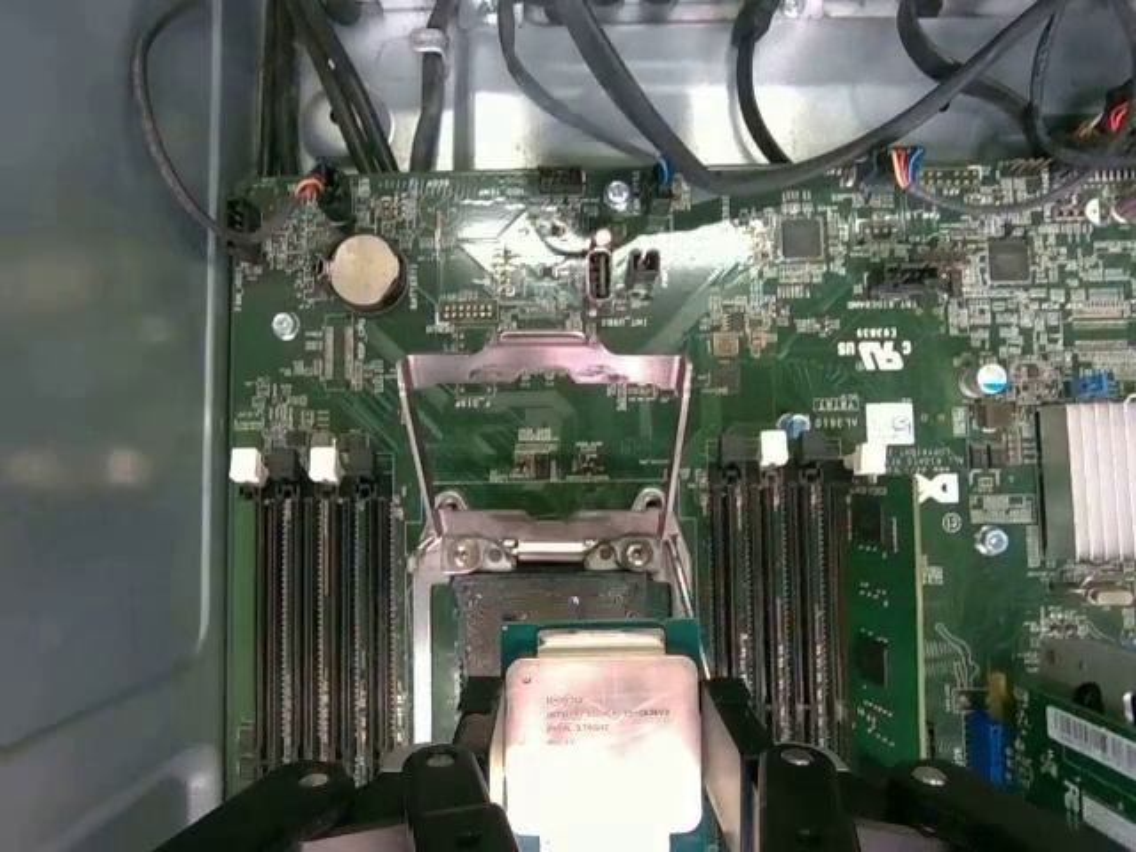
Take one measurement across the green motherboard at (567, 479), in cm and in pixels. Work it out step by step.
True span ≈ 21.5 cm
Opposite edges: (238, 479), (1041, 479)
Span in pixels = 1041 - 238 = 803 px
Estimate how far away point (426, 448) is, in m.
0.195
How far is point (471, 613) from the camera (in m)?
0.189
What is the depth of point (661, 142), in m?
0.168
